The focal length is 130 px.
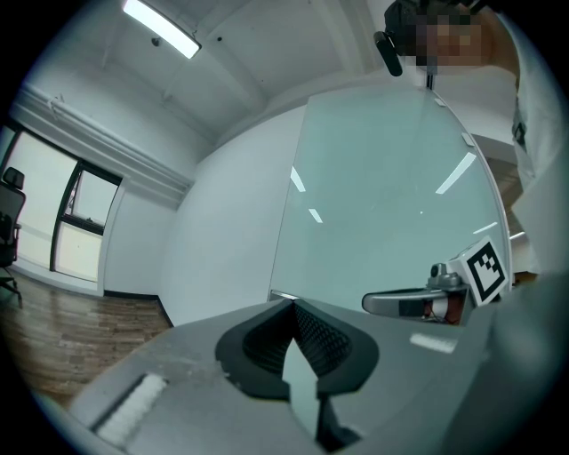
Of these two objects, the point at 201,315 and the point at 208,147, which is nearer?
the point at 201,315

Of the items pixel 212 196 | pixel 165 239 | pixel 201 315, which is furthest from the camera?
pixel 165 239

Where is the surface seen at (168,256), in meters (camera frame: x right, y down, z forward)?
(-1.659, 0.384, 1.510)

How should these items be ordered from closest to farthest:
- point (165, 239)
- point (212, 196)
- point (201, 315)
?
point (201, 315)
point (212, 196)
point (165, 239)

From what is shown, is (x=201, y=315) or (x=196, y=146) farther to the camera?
(x=196, y=146)

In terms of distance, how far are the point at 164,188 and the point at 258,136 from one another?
1767mm

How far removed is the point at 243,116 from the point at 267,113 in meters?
0.643

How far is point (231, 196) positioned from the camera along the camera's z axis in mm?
929

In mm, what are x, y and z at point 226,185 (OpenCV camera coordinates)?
(-506, -368, 1039)

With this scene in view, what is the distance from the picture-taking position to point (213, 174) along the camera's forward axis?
51.03 inches

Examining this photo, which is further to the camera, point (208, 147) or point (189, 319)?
point (208, 147)

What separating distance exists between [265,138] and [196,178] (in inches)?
52.12

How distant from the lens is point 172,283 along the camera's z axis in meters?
1.233

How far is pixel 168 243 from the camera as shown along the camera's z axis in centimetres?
164.5

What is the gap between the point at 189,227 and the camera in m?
1.250

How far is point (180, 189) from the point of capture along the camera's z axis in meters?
1.786

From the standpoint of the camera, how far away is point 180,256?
1219 millimetres

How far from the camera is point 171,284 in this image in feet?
4.089

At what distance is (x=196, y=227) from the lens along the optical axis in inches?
45.65

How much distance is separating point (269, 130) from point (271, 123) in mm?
110

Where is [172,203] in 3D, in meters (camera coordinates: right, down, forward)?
(-1.847, -0.425, 1.781)

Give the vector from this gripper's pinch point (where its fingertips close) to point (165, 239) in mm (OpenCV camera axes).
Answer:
(-1924, 111, 1595)

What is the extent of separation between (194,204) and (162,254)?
45.41 inches

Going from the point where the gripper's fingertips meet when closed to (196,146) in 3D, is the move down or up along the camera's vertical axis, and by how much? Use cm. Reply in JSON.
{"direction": "up", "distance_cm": 152.3}

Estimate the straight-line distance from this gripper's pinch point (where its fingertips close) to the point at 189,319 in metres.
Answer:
1.352

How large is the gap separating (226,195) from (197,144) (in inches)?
75.31
